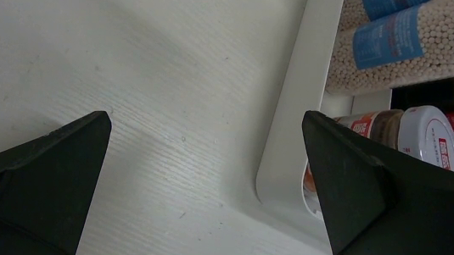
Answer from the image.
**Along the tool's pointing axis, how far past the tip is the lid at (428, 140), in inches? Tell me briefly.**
0.5 inches or so.

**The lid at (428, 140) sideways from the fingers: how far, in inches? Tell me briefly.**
5.1 inches to the right, more or less.

